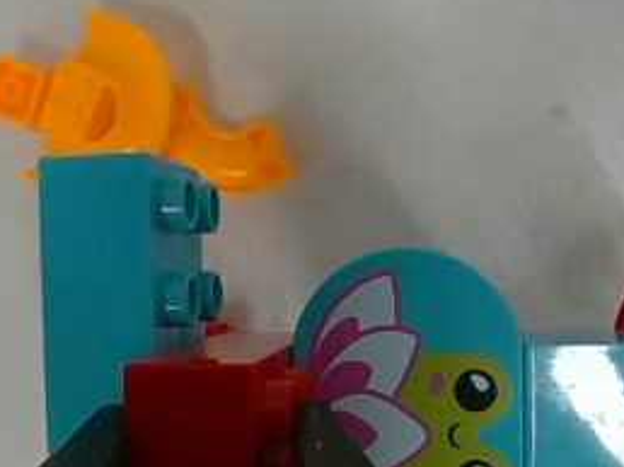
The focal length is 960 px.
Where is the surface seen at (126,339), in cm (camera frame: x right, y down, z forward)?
(-2.9, 1.7, 14.7)

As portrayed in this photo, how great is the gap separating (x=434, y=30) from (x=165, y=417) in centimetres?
13.5

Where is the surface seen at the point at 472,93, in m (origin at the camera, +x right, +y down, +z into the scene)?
(0.038, -0.033, 0.232)

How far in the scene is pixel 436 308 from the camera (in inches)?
6.16

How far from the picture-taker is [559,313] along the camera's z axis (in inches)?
9.04

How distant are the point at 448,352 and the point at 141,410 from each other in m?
0.05

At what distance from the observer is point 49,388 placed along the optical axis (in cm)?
14.8

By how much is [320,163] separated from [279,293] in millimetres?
34

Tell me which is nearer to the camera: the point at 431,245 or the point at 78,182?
the point at 78,182

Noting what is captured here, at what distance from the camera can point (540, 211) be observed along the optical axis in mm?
230

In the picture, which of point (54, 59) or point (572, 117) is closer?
point (572, 117)

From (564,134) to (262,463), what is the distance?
0.13 metres

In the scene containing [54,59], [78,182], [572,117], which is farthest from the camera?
[54,59]

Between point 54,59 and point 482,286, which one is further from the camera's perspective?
point 54,59

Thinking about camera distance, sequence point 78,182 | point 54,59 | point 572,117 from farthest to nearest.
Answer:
point 54,59, point 572,117, point 78,182

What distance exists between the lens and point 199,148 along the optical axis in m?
0.24

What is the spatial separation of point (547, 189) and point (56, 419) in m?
0.13

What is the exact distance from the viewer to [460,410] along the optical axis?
6.07 inches

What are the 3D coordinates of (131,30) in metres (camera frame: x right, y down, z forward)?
(-0.044, -0.049, 0.234)

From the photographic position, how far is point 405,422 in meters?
0.15

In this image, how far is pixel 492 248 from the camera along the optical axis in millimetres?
232

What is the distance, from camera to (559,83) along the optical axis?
0.23 meters

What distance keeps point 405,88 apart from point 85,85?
0.08m
